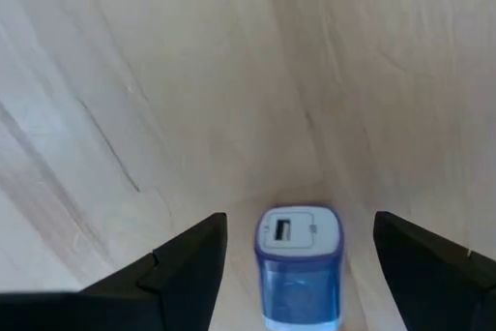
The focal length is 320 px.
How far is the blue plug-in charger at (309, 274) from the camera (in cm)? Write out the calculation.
True size: about 2.5 cm
Endpoints: (260, 274), (339, 274)
Size in pixels = 339 - 260 = 79 px
Depth = focal length * true size / size in pixels = 320 * 2.5 / 79 = 10.1 cm
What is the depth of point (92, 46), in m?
0.09
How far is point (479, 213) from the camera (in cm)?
11.6
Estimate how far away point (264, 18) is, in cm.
8.8
